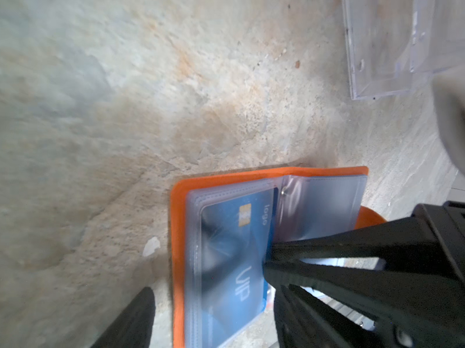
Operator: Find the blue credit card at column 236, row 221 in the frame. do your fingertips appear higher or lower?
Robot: lower
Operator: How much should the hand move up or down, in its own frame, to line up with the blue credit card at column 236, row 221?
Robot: 2.8cm up
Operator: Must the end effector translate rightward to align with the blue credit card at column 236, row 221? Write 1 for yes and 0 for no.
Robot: 1
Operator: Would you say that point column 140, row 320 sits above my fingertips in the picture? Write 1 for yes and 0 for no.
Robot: 0
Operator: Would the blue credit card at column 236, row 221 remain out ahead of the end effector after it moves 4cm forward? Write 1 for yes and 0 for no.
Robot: 0
